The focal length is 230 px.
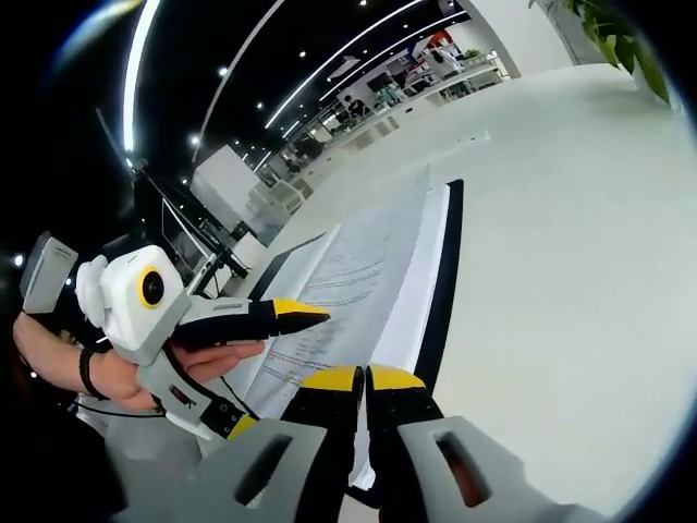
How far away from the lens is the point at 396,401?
0.072m

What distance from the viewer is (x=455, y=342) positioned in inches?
4.97

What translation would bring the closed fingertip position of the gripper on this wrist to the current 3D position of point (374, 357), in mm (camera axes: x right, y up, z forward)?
(8, -1, 23)

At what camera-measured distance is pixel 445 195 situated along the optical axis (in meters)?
0.239

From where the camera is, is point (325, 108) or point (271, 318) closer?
point (271, 318)

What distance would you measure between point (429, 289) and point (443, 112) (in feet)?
2.361

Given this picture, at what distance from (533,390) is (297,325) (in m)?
0.176

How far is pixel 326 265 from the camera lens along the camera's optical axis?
30.4cm

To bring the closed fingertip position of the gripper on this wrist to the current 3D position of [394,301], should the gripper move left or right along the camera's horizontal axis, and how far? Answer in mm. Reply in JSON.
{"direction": "right", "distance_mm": 25}

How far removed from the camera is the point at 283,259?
1.646 ft

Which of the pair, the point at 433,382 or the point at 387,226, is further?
the point at 387,226

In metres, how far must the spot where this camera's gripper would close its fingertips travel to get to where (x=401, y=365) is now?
0.024

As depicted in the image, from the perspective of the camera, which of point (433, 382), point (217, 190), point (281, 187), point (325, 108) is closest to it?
point (433, 382)

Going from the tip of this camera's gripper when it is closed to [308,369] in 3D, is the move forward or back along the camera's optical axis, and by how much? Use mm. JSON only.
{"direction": "forward", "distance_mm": 55}

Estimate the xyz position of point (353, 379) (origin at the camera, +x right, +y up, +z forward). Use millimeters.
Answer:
(-2, -49, 91)

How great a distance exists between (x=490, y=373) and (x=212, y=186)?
4803mm

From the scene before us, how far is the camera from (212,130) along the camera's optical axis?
3.152 m

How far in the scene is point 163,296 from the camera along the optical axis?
115mm

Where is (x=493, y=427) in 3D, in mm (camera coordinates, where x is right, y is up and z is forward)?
(66, -78, 76)

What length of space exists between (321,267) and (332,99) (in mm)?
5680

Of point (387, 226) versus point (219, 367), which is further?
point (387, 226)

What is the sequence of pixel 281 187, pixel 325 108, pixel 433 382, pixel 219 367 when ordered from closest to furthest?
1. pixel 433 382
2. pixel 219 367
3. pixel 281 187
4. pixel 325 108

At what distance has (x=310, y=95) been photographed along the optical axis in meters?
4.178

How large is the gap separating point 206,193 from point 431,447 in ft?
16.586

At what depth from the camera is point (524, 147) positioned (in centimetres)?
20.3

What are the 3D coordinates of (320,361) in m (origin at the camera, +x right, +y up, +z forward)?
(-0.031, -0.080, 0.180)

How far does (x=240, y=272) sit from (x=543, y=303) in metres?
0.868
